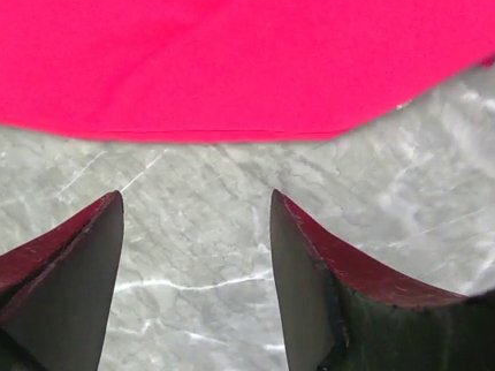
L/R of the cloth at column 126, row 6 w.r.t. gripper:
left
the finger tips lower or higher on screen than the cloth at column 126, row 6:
lower
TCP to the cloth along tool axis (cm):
11.8
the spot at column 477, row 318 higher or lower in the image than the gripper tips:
lower
